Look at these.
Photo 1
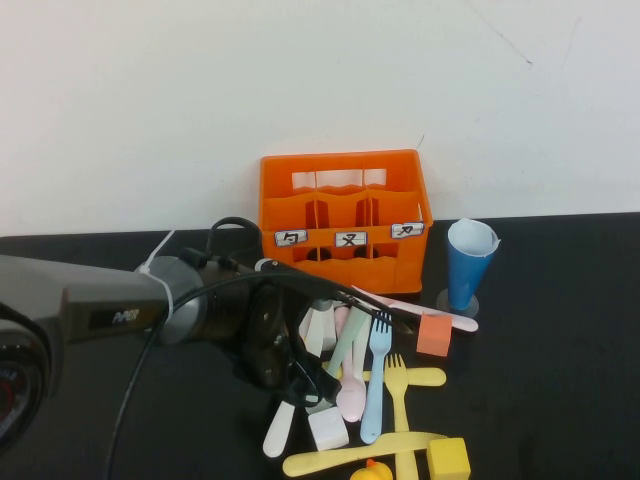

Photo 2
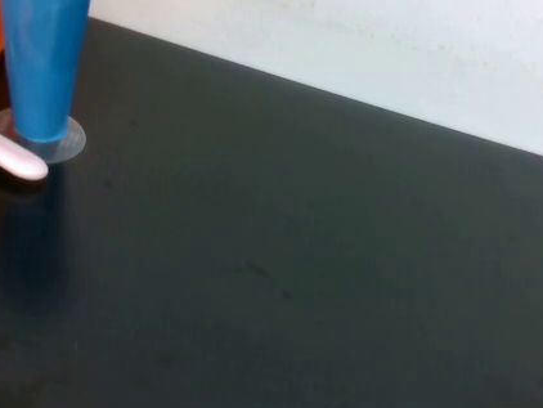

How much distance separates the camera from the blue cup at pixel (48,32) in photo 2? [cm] approx. 42 centimetres
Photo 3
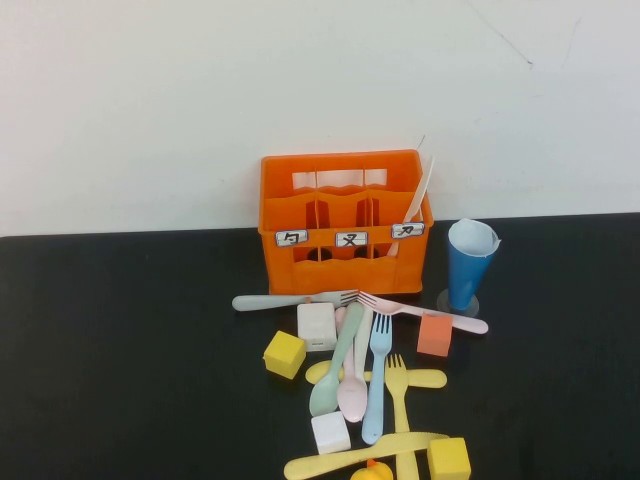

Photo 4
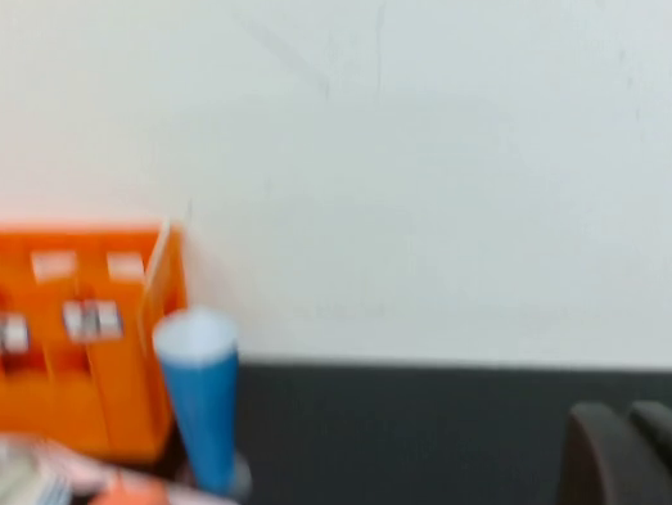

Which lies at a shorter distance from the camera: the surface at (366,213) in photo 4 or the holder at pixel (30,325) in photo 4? the holder at pixel (30,325) in photo 4
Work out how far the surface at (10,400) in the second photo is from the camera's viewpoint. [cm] approx. 33 centimetres
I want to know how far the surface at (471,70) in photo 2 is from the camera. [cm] approx. 58 centimetres
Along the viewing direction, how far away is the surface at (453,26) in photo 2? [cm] approx. 56 centimetres
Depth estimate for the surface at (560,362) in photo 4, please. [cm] approx. 68 centimetres
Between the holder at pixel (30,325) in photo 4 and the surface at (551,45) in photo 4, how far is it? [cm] approx. 41 centimetres
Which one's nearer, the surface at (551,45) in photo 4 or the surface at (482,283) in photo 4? the surface at (551,45) in photo 4
